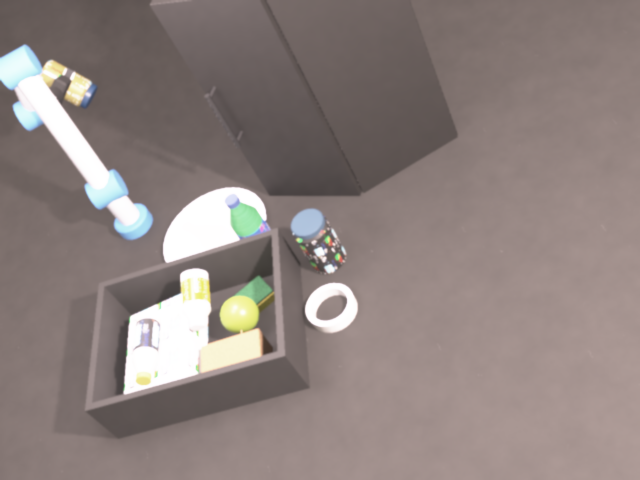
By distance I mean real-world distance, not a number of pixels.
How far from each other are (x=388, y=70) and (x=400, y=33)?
7.8 centimetres

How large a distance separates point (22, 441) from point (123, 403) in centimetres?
32.5

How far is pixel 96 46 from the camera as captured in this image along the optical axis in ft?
8.707

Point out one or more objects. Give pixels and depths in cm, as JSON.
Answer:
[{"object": "bottle", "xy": [195, 298], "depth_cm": 171.2}]

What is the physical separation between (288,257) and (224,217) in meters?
0.290

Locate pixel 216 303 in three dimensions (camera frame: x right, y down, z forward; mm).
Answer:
(-215, 132, 1857)

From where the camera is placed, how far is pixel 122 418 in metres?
1.682

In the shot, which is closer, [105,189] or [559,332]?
[559,332]

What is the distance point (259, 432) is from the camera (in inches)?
64.23

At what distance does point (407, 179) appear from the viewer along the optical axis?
1.878 m

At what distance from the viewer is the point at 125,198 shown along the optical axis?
2022 millimetres

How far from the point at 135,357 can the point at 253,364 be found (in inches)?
9.73

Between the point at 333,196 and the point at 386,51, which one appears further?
the point at 333,196

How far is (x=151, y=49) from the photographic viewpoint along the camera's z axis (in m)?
2.536

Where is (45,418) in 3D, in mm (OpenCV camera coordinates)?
(-564, 367, 1839)

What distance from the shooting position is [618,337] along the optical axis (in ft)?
4.887

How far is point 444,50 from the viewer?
2.082 meters
